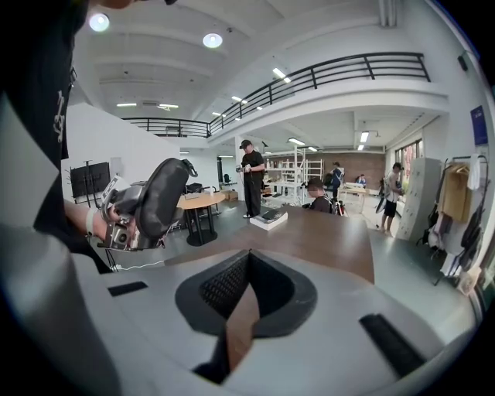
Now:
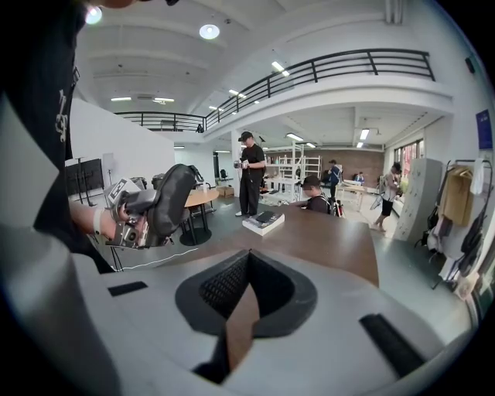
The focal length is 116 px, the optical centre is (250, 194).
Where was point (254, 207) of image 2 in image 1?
[257, 209]
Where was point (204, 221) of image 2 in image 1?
[210, 223]
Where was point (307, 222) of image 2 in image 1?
[309, 221]
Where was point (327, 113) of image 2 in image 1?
[327, 117]
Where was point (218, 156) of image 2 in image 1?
[221, 161]
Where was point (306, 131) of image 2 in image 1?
[308, 135]
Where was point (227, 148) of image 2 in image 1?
[231, 153]
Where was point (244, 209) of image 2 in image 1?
[249, 212]
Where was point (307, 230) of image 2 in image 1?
[308, 225]
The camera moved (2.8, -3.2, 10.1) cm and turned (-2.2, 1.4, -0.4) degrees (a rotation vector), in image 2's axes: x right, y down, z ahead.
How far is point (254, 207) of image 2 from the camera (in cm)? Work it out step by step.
Same point in image 1: (257, 209)
Lens distortion: small
With the camera's turn undone = (257, 209) rotated by (2.2, -1.4, 0.4) degrees = (254, 205)
Parallax in y = 205 − 207 = -2 px, too small to triangulate
Estimated depth ≈ 256.5 cm
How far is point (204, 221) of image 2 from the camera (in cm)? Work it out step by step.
Same point in image 1: (210, 223)
Lens distortion: small
With the camera's turn undone = (210, 223) rotated by (2.2, -1.4, 0.4) degrees = (207, 218)
Parallax in x = 207 − 204 = 3 px, too small to triangulate
Estimated depth ≈ 201.9 cm
